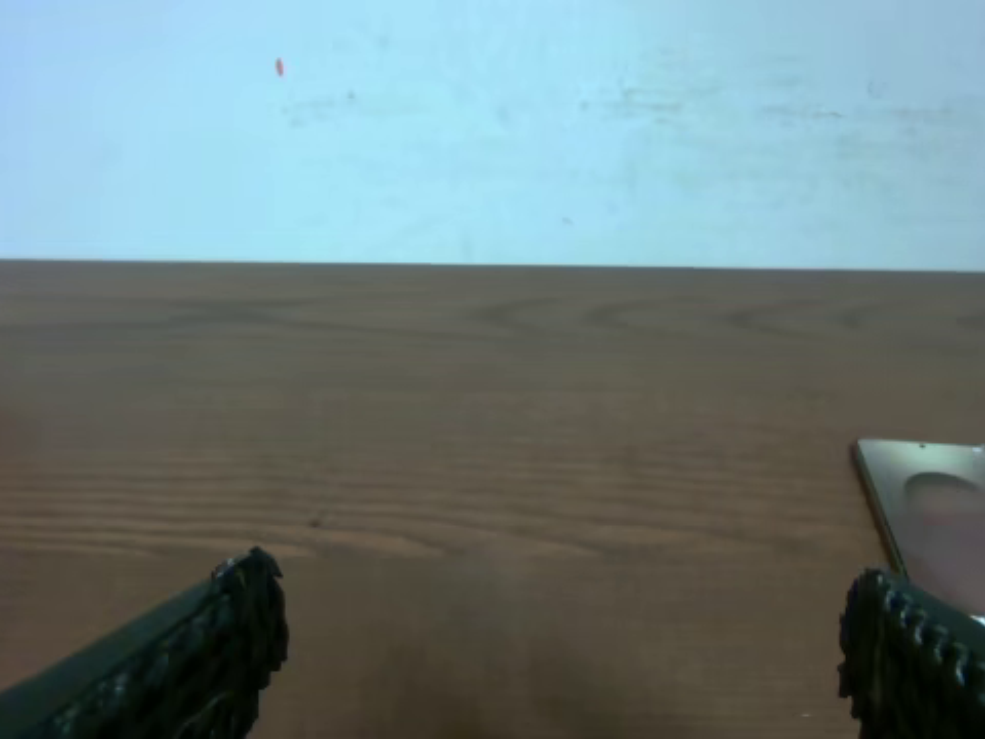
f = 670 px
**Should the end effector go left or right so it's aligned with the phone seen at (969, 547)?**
right

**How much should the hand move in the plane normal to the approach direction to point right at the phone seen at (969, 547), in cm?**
20.2 to the right, 15.3 down

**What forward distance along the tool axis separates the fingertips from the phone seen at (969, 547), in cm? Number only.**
18.9

